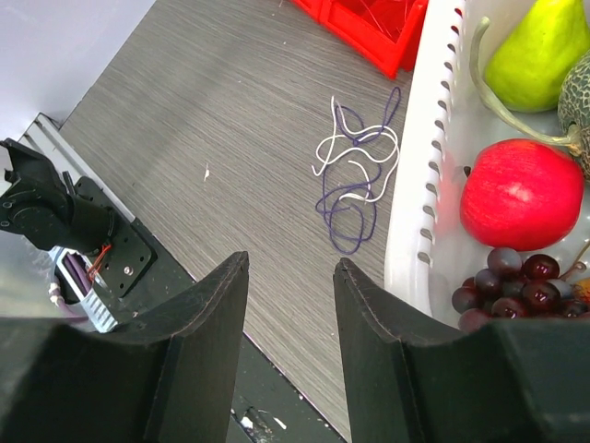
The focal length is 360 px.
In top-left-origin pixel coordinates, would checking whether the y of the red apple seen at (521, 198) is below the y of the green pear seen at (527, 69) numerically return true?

no

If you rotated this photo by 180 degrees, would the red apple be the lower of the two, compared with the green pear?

no

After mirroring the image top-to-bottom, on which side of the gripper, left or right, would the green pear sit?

right

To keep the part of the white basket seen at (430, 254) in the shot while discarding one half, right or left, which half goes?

left

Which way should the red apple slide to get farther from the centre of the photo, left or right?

right

